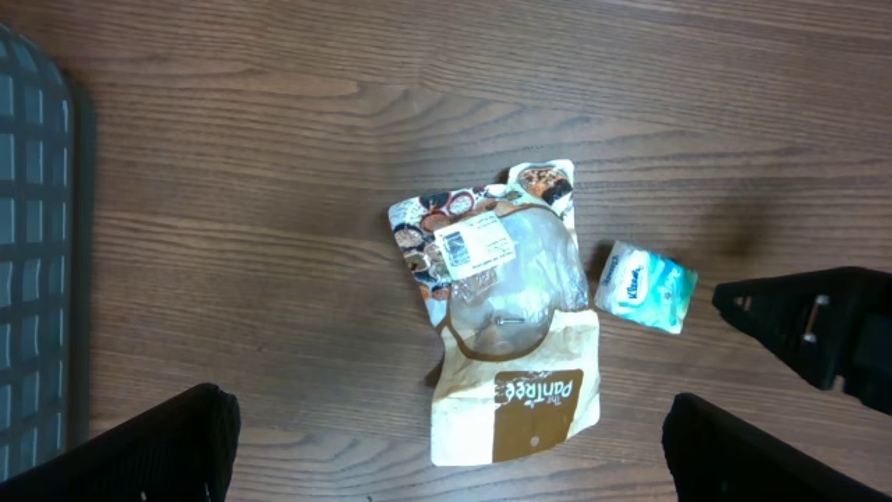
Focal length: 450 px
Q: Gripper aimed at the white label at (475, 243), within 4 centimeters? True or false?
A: false
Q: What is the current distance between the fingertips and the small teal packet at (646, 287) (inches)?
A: 11.0 inches, roughly.
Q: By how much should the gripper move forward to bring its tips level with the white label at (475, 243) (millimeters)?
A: About 217 millimeters, forward only.
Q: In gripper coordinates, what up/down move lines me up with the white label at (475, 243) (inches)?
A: The up/down offset of the white label at (475, 243) from the tool axis, in the gripper frame, is 2.4 inches down.
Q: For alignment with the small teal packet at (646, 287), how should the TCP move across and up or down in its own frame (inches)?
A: It's 5.7 inches to the right and 3.9 inches down in the gripper's frame.
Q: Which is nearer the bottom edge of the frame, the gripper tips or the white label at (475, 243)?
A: The gripper tips are nearer the bottom of the frame than the white label at (475, 243).
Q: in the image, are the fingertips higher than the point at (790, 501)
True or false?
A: True.
